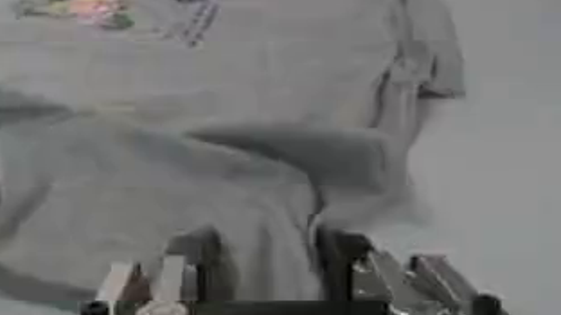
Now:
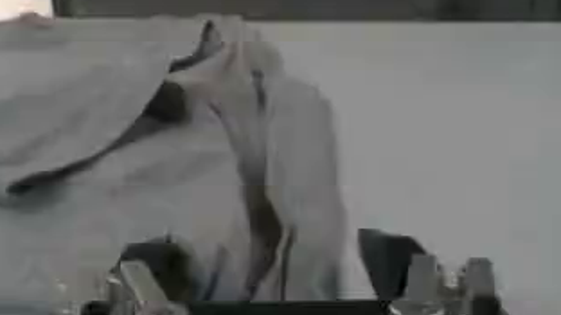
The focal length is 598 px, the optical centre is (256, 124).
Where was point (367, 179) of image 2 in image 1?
[468, 53]
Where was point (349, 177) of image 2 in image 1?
[456, 50]
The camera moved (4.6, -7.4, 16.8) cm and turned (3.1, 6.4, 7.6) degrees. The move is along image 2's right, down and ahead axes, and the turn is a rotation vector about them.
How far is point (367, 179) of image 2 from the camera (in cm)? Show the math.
In image 1: (468, 53)
Lens distortion: small
Without the rotation = (468, 53) rotated by (-3.1, -6.4, -7.6) degrees = (386, 65)
Parallax in y = 65 − 179 = -114 px
Pixels from centre = 65 − 124 = -59 px
Depth = (focal length × move down − pixels from centre × move ahead) / parallax = (598 × (-7.4) − (-59) × 16.8) / (-114) = (-4425.2 − (-991.2)) / (-114) = -3434 / (-114) = 30.1 cm
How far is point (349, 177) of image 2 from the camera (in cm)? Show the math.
In image 1: (456, 50)
Lens distortion: small
Without the rotation = (456, 50) rotated by (-3.1, -6.4, -7.6) degrees = (374, 64)
Parallax in y = 64 − 177 = -113 px
Pixels from centre = 64 − 124 = -60 px
Depth = (focal length × move down − pixels from centre × move ahead) / parallax = (598 × (-7.4) − (-60) × 16.8) / (-113) = (-4425.2 − (-1008)) / (-113) = -3417.2 / (-113) = 30.2 cm
